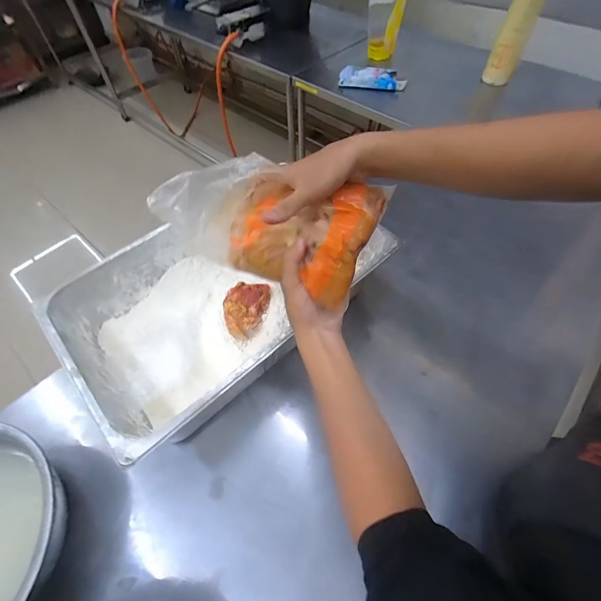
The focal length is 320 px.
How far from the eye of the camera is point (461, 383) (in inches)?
26.74

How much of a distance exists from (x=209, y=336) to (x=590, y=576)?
53.7cm

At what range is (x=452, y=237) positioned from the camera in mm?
745

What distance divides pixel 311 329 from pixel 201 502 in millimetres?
331

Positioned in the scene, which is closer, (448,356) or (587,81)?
(448,356)

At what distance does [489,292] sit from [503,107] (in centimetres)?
106.3

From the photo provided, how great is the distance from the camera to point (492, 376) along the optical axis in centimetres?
66.8

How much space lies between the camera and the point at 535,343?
0.663 metres

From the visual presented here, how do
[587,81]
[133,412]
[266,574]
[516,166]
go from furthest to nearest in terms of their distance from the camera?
[587,81]
[133,412]
[266,574]
[516,166]

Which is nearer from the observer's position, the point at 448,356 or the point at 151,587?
the point at 151,587

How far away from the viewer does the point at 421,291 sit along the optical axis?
70.5cm

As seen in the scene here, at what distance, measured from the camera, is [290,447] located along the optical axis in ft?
1.756

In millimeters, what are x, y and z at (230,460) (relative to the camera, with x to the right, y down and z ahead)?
(-115, 262, 524)

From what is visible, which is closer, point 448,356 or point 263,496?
point 263,496

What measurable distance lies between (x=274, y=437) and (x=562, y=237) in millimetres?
709

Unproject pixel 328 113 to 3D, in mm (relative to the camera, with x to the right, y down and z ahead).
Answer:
(208, -1404, 2399)

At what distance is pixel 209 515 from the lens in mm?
469

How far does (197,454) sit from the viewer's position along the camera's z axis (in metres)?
0.523

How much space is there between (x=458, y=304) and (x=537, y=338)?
166 millimetres

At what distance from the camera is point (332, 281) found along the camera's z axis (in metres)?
0.355

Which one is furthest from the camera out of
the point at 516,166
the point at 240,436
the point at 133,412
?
the point at 240,436

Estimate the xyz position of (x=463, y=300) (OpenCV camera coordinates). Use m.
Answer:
(0.355, 0.001, 0.697)

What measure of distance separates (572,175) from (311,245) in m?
0.249
